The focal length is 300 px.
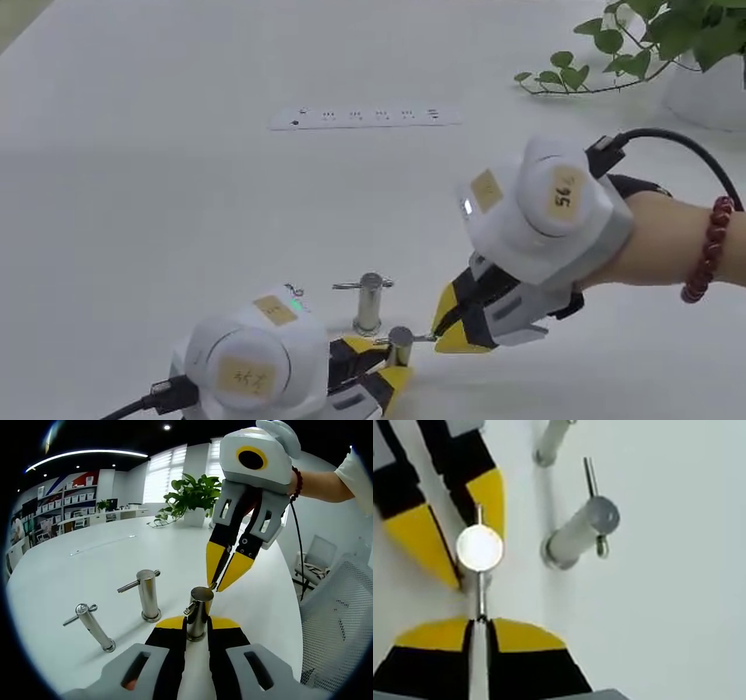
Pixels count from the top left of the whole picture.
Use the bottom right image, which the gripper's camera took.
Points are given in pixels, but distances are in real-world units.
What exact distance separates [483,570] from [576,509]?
0.349 ft

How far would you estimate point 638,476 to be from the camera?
0.793 feet

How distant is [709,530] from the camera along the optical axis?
255mm

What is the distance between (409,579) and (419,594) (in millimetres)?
11

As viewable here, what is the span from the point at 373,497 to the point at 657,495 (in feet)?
0.70

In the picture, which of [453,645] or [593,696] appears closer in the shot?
[593,696]

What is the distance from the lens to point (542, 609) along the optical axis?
18.8 cm

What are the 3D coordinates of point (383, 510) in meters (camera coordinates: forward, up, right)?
(0.111, 0.019, -0.074)

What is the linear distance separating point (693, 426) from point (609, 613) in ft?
0.75

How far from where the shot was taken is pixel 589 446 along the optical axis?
0.766ft

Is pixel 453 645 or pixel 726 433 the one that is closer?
pixel 453 645

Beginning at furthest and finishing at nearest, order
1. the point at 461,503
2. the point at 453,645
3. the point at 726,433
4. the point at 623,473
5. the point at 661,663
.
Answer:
the point at 726,433, the point at 623,473, the point at 661,663, the point at 461,503, the point at 453,645

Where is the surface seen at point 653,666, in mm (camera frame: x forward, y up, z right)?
(205, -79, 72)

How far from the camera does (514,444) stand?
211mm

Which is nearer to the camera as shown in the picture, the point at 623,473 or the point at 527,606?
the point at 527,606

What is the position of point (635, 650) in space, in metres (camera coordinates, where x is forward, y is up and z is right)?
(0.203, -0.064, 0.055)

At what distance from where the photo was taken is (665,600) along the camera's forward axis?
220 mm

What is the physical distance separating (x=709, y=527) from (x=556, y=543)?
0.16 meters

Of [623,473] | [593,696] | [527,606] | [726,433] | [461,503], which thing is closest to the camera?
[593,696]

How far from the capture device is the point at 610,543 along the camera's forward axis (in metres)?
0.22

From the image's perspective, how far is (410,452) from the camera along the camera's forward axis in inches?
7.19

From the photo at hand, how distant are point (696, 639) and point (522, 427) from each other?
0.721ft

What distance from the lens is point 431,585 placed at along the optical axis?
0.17 metres
